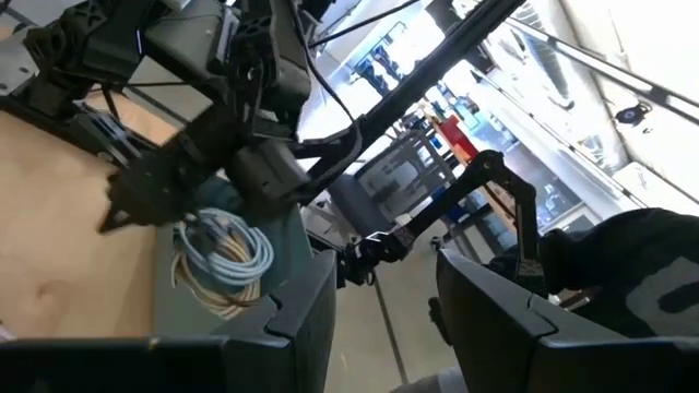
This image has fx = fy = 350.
For the spot at pixel x=153, y=318 versus the spot at pixel x=585, y=84, the deeper object is the spot at pixel x=585, y=84.
For the spot at pixel x=339, y=374 versus the spot at pixel x=160, y=33, the deeper object is the spot at pixel x=339, y=374.
For the spot at pixel x=19, y=48 versus the spot at pixel x=269, y=210, the deeper object is the spot at pixel x=19, y=48.
Along the camera's viewing axis, the spot at pixel x=459, y=30 is 50.0 cm out.
The real-world distance between the spot at pixel x=153, y=318 and the spot at pixel x=459, y=30 is approximately 54.9 cm.
The 3D distance between the spot at pixel x=19, y=48 and the spot at pixel x=585, y=84 comes to 560.3 cm.
